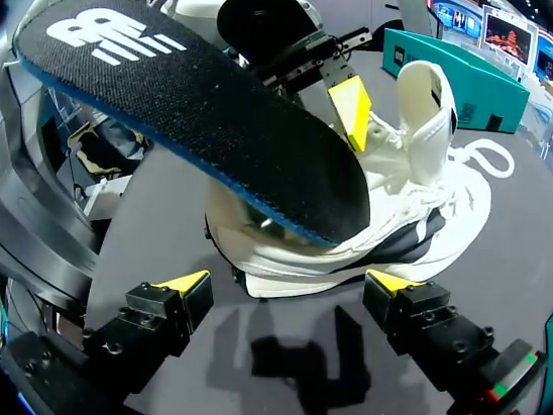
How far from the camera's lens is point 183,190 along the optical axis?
28.5 centimetres

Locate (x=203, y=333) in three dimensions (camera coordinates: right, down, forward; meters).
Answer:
(-0.069, 0.118, 0.167)

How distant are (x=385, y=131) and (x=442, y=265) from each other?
0.135 meters

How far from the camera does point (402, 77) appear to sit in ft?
0.350

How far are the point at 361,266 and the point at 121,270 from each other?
0.912 ft

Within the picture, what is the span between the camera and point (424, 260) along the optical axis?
14.4 centimetres

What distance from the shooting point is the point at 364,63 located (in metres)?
0.544

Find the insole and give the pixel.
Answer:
(202, 118)

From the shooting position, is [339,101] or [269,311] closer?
[339,101]

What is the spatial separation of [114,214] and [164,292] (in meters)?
0.301

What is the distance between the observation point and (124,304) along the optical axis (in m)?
0.188

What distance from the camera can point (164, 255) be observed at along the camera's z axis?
0.733 ft

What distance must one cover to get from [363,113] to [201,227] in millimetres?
209

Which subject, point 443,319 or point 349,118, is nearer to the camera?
point 443,319

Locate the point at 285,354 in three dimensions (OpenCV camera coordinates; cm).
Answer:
(0.5, 12.4, 14.9)

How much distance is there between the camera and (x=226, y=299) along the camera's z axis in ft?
0.612

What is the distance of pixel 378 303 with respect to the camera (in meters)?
0.089

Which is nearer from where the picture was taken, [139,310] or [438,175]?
[139,310]
